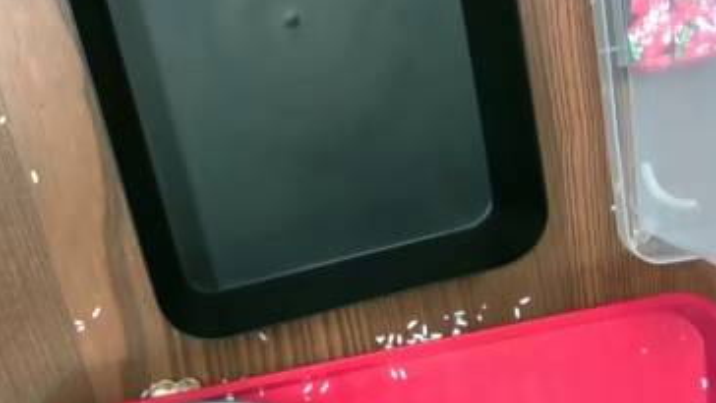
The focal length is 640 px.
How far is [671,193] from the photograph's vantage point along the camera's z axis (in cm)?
36.5

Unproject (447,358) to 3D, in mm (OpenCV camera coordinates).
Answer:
(49, 88, 360)

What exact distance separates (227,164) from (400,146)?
3.51 inches

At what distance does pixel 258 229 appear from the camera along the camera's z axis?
327mm

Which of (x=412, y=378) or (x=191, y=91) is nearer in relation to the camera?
(x=191, y=91)

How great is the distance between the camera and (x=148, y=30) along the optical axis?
299mm

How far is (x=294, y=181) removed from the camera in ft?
1.071

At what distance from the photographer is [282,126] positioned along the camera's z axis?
0.320 meters

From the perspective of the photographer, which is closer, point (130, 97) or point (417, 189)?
point (130, 97)

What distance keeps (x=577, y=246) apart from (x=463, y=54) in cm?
12.4

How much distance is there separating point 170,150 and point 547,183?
0.659 feet

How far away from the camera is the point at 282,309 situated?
32.7 cm

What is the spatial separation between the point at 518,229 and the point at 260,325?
145 millimetres

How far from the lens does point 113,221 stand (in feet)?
1.025

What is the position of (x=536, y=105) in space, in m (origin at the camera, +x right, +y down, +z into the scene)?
(0.092, -0.050, 0.350)

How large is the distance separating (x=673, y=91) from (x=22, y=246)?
34.5 centimetres

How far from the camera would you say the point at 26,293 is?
12.20 inches

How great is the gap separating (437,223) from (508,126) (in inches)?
2.40

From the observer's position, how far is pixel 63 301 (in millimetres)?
314

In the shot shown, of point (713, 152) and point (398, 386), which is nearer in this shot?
point (713, 152)

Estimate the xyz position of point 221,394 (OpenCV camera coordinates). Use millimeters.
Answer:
(-73, 103, 333)
